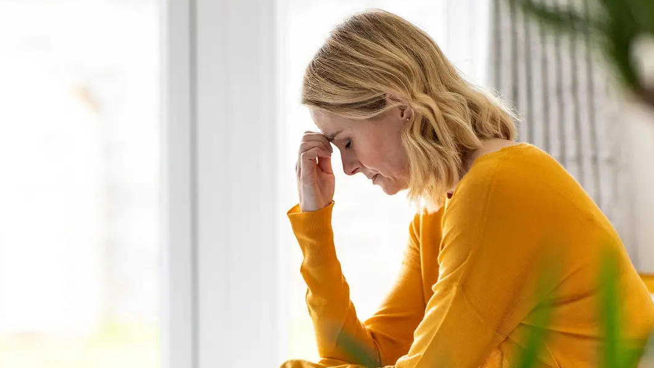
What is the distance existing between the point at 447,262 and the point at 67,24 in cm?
254

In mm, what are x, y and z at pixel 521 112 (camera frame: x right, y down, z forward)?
(514, -190, 4439)

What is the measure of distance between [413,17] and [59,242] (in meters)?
1.22

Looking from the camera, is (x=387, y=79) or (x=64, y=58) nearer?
(x=387, y=79)

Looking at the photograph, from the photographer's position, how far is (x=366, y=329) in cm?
344

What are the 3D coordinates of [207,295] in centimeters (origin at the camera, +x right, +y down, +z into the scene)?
(-33, 31, 466)

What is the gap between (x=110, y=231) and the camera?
4882 millimetres

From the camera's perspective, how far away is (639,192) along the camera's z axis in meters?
4.68

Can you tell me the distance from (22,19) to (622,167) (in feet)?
5.76

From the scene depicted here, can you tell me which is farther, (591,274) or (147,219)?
(147,219)

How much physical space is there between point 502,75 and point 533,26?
0.71ft

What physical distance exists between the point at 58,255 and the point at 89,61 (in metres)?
0.57

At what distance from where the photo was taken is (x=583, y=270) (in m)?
2.54

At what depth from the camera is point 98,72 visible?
485 cm

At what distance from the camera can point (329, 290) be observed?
10.9 feet

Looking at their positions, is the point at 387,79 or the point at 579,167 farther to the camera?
the point at 579,167

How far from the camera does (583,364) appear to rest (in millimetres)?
2546

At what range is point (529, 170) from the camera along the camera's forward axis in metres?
2.58

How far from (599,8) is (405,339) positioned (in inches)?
98.9

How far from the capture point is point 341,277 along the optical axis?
3373 mm

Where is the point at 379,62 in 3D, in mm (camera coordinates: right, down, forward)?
(90, -209, 2887)
